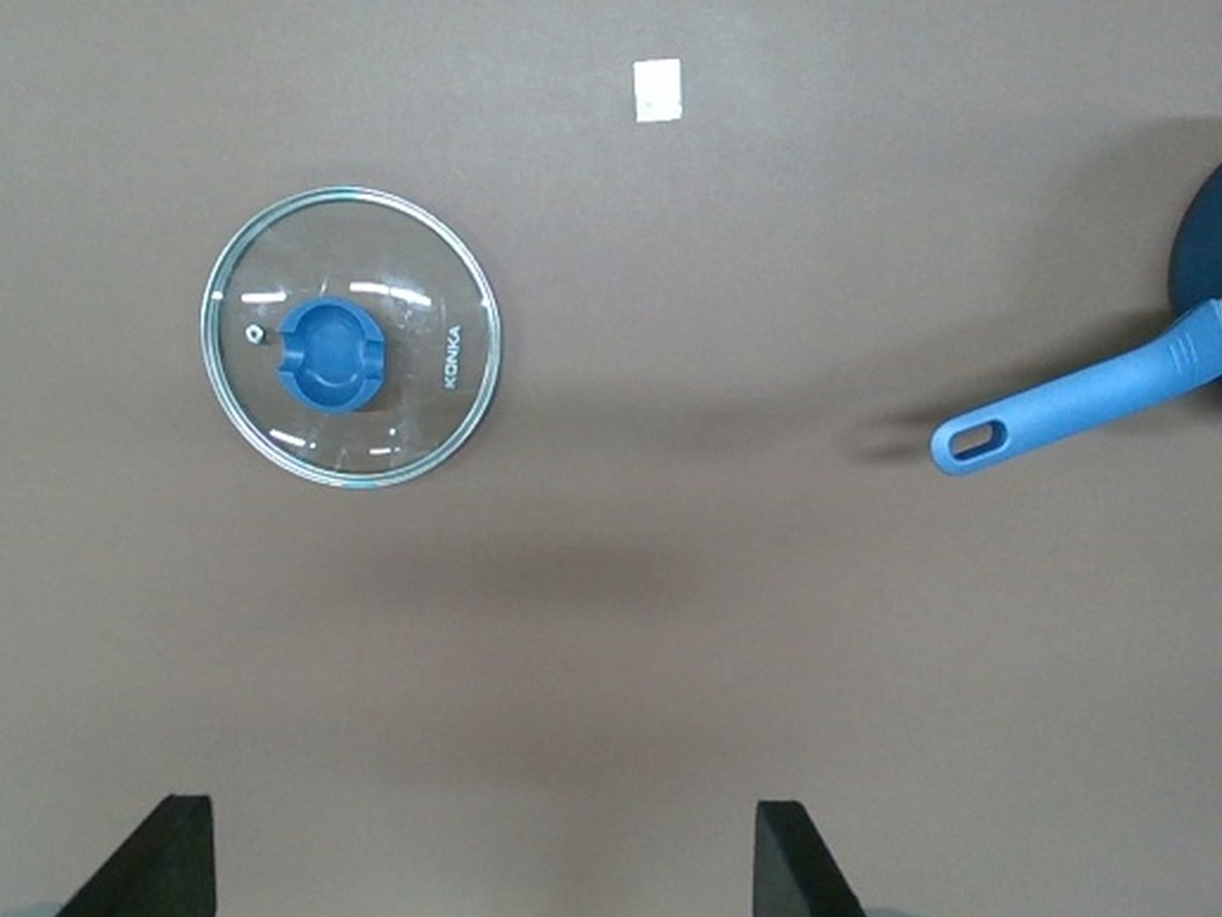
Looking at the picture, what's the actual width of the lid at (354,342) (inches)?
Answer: I'd say 6.6 in.
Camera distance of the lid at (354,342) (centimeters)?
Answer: It's roughly 47.6 cm from the lens.
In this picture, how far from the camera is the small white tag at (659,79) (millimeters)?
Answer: Its depth is about 491 mm.
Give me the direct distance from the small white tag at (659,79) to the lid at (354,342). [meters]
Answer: Just about 0.216 m.
